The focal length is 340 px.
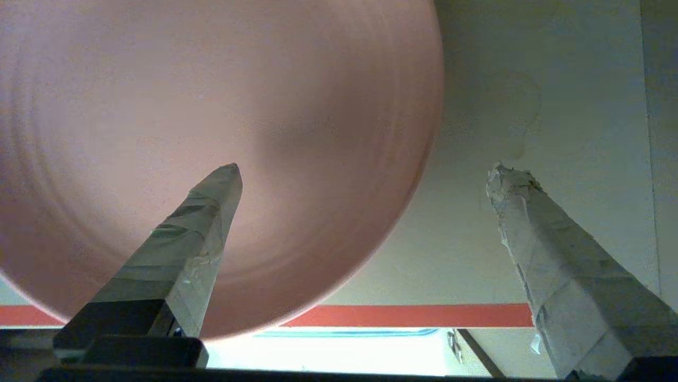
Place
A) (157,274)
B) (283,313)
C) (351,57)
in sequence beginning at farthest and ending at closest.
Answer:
1. (351,57)
2. (283,313)
3. (157,274)

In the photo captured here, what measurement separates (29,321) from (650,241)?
284mm

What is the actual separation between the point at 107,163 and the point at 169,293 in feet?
0.377

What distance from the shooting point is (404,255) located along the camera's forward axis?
0.497 ft

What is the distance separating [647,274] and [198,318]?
173 millimetres

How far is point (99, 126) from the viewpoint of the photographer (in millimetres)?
159

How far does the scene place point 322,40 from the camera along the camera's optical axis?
0.153m

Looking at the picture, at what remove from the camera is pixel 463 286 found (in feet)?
0.491

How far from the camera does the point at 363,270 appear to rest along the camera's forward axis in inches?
6.02

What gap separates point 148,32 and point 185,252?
130 mm

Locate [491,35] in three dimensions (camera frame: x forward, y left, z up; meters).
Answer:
(0.156, -0.069, 0.073)

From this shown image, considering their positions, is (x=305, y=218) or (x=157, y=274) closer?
(x=157, y=274)

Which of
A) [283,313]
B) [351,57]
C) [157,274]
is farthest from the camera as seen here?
[351,57]

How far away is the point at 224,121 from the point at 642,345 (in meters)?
0.159

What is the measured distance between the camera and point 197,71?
6.30 inches

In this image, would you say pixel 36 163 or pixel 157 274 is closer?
pixel 157 274

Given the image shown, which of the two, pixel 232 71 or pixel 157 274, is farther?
pixel 232 71

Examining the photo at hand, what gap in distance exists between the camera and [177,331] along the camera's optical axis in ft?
0.260

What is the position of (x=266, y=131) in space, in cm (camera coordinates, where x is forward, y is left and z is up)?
(15.7, 3.4, 2.8)

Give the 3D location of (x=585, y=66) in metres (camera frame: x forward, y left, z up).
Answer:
(0.151, -0.109, 0.057)

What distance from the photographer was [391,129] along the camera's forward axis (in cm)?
14.0

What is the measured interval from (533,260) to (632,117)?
0.107 metres

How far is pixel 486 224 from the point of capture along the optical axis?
0.493 ft
